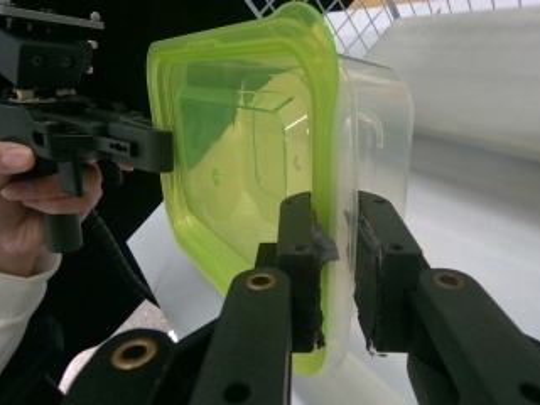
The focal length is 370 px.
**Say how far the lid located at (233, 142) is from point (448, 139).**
8.1 in

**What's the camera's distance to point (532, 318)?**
7.8 in

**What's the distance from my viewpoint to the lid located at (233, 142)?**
7.1 in

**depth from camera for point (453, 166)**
11.4 in

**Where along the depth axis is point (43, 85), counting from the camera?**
10.3 in

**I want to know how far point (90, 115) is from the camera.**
10.1 in

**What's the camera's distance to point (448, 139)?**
11.7 in

